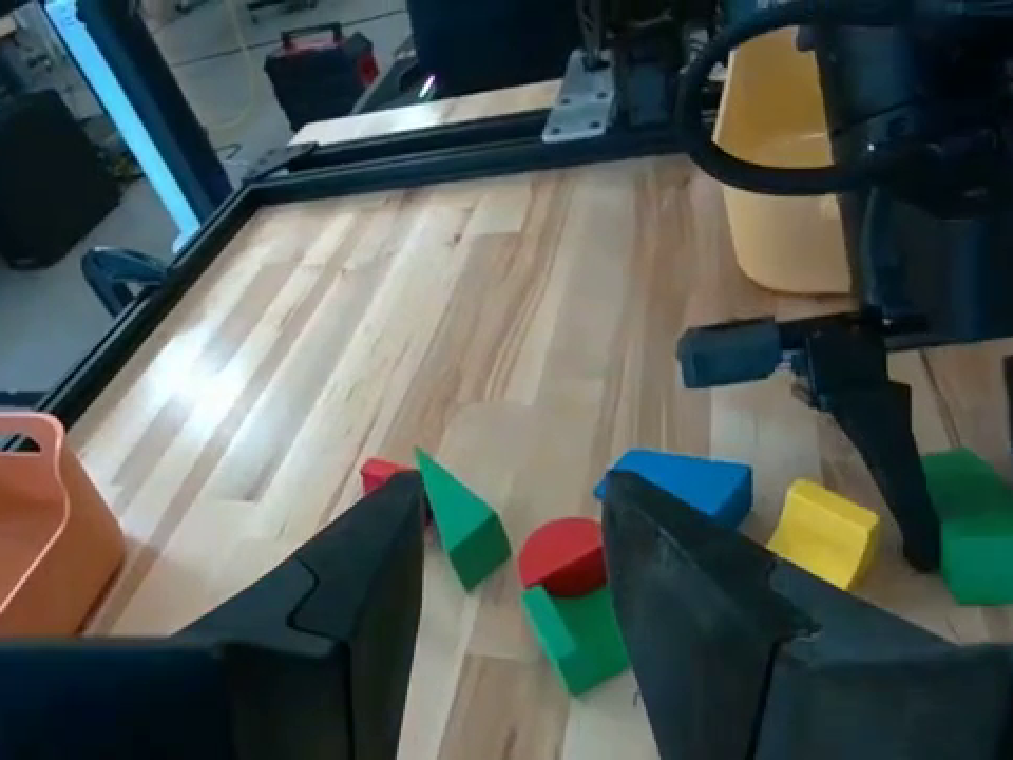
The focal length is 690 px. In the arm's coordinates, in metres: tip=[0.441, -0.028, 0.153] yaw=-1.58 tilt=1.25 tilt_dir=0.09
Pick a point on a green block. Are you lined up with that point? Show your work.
Green block: at (999, 541)
Going straight down, the gripper lands: below the image
Offset right in the image ≈ 0.131 m
Offset up in the image ≈ 0.065 m
Image right, in the arm's axes = (cos(yaw), sin(yaw)) = (cos(-1.58), sin(-1.58)) = (-0.009, -1.000)
Image up, in the arm's axes = (-sin(yaw), cos(yaw)) = (1.000, -0.009)
Move = offset right × image right + offset up × image up = 0.131 × (-0.009, -1.000) + 0.065 × (1.000, -0.009) = (0.064, -0.132) m
New position = tip + move = (0.441, -0.028) + (0.064, -0.132) = (0.505, -0.160) m
Length of the move = √(0.064² + (-0.132)²) = 0.147 m
Lined up (within 0.02 m)? 0.147 ≥ 0.02, so no
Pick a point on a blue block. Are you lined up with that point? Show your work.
Blue block: at (710, 484)
Going straight down, the gripper lands: below the image
Offset right in the image ≈ 0.052 m
Offset up in the image ≈ 0.108 m
Image right, in the arm's axes = (cos(yaw), sin(yaw)) = (cos(-1.58), sin(-1.58)) = (-0.009, -1.000)
Image up, in the arm's axes = (-sin(yaw), cos(yaw)) = (1.000, -0.009)
Move = offset right × image right + offset up × image up = 0.052 × (-0.009, -1.000) + 0.108 × (1.000, -0.009) = (0.108, -0.053) m
New position = tip + move = (0.441, -0.028) + (0.108, -0.053) = (0.549, -0.081) m
Length of the move = √(0.108² + (-0.053)²) = 0.120 m
Lined up (within 0.02 m)? 0.120 ≥ 0.02, so no
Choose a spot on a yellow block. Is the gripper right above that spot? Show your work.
Yellow block: at (822, 539)
Going straight down, the gripper lands: below the image
Offset right in the image ≈ 0.080 m
Offset up in the image ≈ 0.075 m
Image right, in the arm's axes = (cos(yaw), sin(yaw)) = (cos(-1.58), sin(-1.58)) = (-0.009, -1.000)
Image up, in the arm's axes = (-sin(yaw), cos(yaw)) = (1.000, -0.009)
Move = offset right × image right + offset up × image up = 0.080 × (-0.009, -1.000) + 0.075 × (1.000, -0.009) = (0.074, -0.081) m
New position = tip + move = (0.441, -0.028) + (0.074, -0.081) = (0.515, -0.109) m
Length of the move = √(0.074² + (-0.081)²) = 0.110 m
Lined up (within 0.02 m)? 0.110 ≥ 0.02, so no
